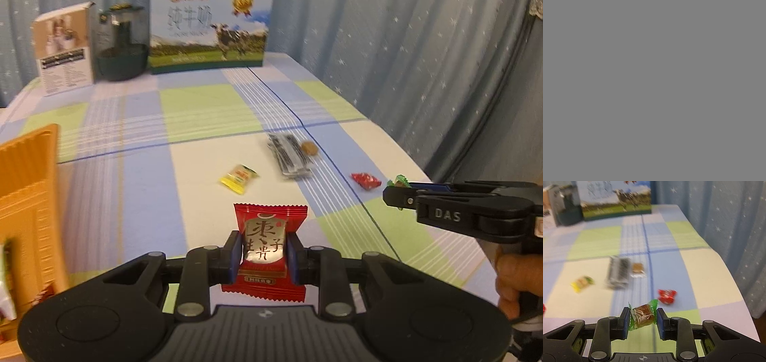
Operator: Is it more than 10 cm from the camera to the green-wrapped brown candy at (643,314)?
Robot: yes
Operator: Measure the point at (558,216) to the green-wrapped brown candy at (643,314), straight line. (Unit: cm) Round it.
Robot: approximately 61 cm
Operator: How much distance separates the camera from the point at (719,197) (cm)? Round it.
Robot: approximately 64 cm
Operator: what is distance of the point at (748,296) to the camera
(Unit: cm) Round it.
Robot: approximately 101 cm
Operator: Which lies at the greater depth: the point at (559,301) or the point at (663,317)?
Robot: the point at (559,301)
